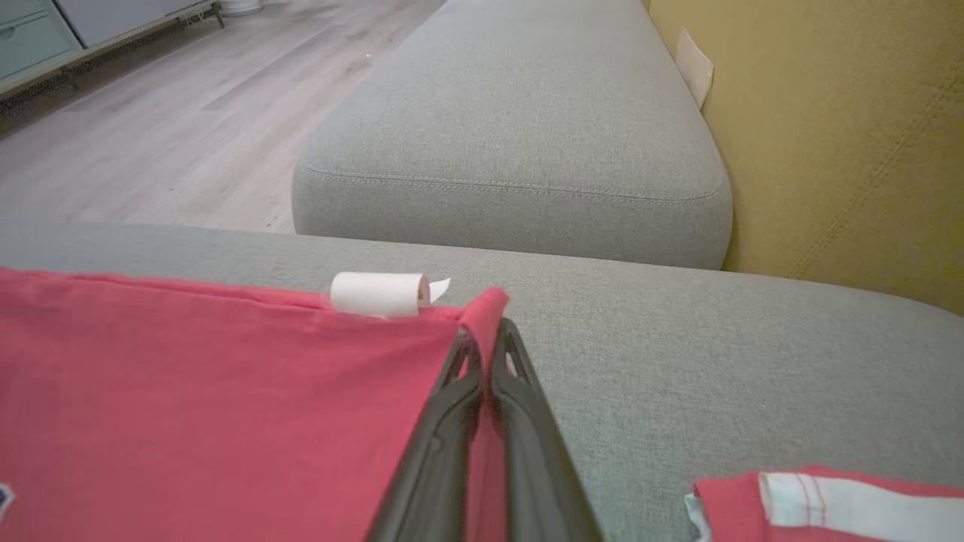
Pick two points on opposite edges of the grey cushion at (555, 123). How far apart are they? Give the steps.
True size ≈ 50.2 cm
Edge pixels: (339, 105), (710, 137)
Size in the image = sqrt((710 - 339)^2 + (137 - 105)^2) = 372 px
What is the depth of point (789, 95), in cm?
37.5
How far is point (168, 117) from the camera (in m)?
1.387
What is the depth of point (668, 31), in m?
0.808
